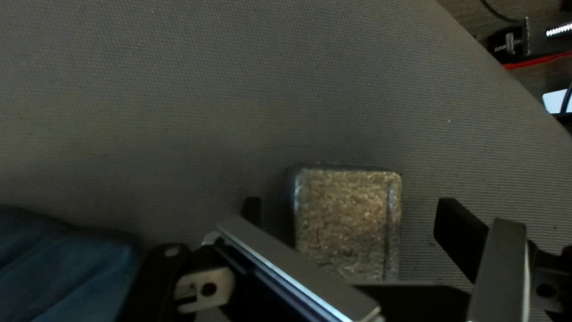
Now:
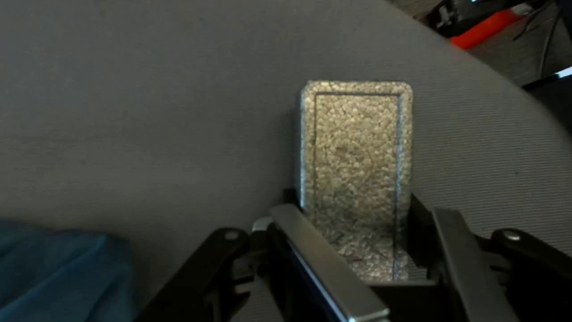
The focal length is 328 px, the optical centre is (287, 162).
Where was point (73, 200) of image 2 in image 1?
[90, 195]
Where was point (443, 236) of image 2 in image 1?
on the gripper
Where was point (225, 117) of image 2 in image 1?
[269, 127]
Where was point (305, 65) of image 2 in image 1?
[363, 82]
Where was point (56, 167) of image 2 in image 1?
[75, 158]
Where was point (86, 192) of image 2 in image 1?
[106, 188]
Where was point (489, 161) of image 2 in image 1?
[527, 210]
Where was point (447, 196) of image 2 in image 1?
hidden
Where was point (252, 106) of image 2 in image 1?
[299, 119]
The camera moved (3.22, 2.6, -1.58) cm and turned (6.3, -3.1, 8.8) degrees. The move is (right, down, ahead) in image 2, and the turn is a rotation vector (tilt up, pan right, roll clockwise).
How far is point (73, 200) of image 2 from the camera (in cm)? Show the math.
Match in image 1: (90, 195)
Lens distortion: small
With the camera's turn undone = (90, 195) rotated by (-6.3, 3.1, -8.8) degrees = (119, 259)
Disparity in y = 259 − 200 = 59 px
Pixels from centre = 259 − 162 = 97 px
Depth = (focal length × move down − pixels from centre × move ahead) / disparity = (328 × 2.6 − 97 × (-1.58)) / 59 = (852.8 − (-153.26)) / 59 = 1006.06 / 59 = 17.1 cm
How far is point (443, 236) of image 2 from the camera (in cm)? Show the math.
Match in image 1: it moves with the camera, so can't triangulate
Estimated depth ≈ 11.6 cm
